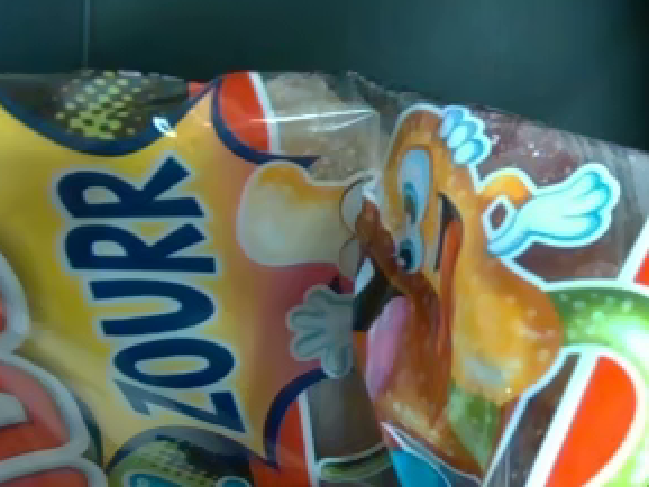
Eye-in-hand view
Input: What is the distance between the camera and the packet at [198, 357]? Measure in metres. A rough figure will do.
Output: 0.10 metres
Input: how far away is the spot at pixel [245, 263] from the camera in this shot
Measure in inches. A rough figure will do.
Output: 4 inches
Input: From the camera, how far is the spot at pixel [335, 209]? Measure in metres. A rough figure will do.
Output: 0.09 metres
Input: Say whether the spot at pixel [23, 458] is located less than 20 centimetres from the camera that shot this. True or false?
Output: true
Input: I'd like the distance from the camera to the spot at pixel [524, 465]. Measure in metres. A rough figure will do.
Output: 0.06 metres
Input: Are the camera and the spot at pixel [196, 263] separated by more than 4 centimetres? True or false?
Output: true
